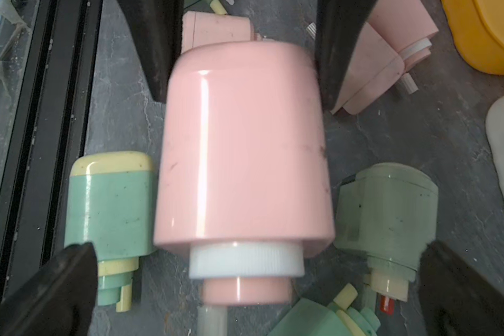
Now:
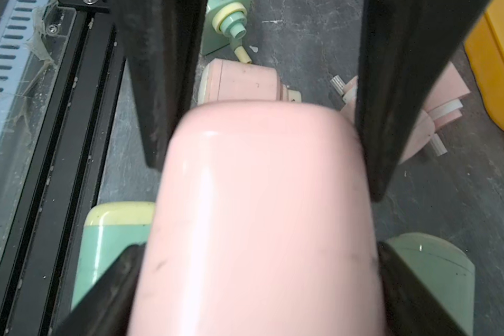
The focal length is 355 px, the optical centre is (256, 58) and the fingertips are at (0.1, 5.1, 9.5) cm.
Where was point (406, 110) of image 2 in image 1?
[346, 40]
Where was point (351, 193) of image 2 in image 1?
[306, 104]
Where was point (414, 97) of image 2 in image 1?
[353, 28]
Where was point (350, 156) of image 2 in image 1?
[306, 78]
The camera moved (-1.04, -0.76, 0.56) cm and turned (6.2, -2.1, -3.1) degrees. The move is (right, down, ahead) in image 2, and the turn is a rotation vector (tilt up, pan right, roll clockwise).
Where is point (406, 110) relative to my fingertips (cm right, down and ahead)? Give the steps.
In image 1: (346, 40)
Lens distortion: small
With the camera's turn undone = (346, 40) rotated by (-6.2, 2.1, 3.1) degrees = (360, 84)
Disparity in x = 360 - 406 = -46 px
Pixels from centre = 360 - 256 = 104 px
Depth = (focal length · move right - pixels from centre · move ahead) / disparity = (355 · (-1.04) - 104 · 0.56) / (-46) = (-369.2 - 58.24) / (-46) = -427.44 / (-46) = 9.3 cm
Right of the camera = (x - centre x) · depth / focal length = (406 - 256) · 9.3 / 355 = 3.9 cm
Down from the camera = (y - centre y) · depth / focal length = (110 - 58) · 9.3 / 355 = 1.4 cm
Offset = (right, down, depth) - fingertips = (3.9, 1.4, 9.3) - (0.1, 5.1, 9.5) = (3.8, -3.7, -0.2) cm
If I closed now, would that point be between the fingertips? no
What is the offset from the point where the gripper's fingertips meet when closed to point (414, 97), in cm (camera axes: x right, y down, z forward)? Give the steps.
In image 1: (353, 28)
Lens distortion: small
With the camera's turn undone = (353, 28) rotated by (-6.2, 2.1, 3.1) degrees = (367, 72)
Disparity in x = 367 - 414 = -47 px
Pixels from centre = 367 - 256 = 111 px
Depth = (focal length · move right - pixels from centre · move ahead) / disparity = (355 · (-1.04) - 111 · 0.56) / (-47) = (-369.2 - 62.16) / (-47) = -431.36 / (-47) = 9.2 cm
Right of the camera = (x - centre x) · depth / focal length = (414 - 256) · 9.2 / 355 = 4.1 cm
Down from the camera = (y - centre y) · depth / focal length = (97 - 58) · 9.2 / 355 = 1.0 cm
Offset = (right, down, depth) - fingertips = (4.1, 1.0, 9.2) - (0.1, 5.1, 9.5) = (4.0, -4.1, -0.3) cm
If I closed now, would that point be between the fingertips? no
